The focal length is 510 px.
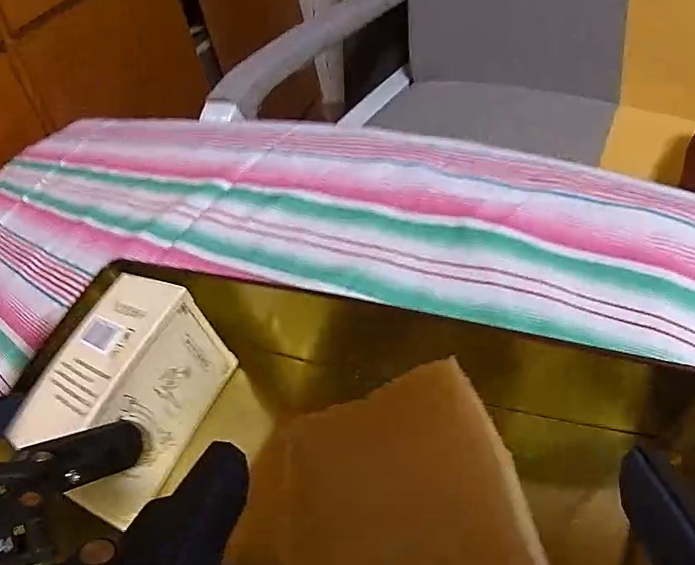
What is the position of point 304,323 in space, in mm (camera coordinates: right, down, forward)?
(-17, 16, 197)

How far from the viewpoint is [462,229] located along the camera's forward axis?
259 mm

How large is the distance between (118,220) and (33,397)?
8.75 inches

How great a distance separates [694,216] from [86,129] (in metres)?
0.672

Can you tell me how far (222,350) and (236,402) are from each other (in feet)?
0.079

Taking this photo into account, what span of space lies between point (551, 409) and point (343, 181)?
20.2 centimetres

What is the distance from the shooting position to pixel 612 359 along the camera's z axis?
0.445 feet

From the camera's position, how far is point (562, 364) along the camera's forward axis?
0.148 meters

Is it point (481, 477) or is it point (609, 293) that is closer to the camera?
point (481, 477)

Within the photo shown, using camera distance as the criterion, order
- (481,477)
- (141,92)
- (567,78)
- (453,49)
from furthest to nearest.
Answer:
(141,92) → (453,49) → (567,78) → (481,477)

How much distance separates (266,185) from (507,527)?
0.290 m

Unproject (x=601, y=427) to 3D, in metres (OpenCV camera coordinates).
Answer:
(0.092, 0.054, 0.163)

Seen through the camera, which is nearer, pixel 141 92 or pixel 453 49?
pixel 453 49

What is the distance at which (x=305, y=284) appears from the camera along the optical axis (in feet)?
0.866

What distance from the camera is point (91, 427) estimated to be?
0.166 meters

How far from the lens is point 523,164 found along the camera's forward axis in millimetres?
296

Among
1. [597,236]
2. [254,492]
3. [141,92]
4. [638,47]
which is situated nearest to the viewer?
[254,492]

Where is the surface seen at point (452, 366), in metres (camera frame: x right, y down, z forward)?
(0.027, 0.022, 0.128)

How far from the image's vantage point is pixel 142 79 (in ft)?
2.974

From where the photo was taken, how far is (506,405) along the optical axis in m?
0.177

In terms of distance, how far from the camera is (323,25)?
2.151 feet

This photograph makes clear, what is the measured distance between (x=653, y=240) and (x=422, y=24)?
0.706 meters

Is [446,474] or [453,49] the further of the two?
[453,49]
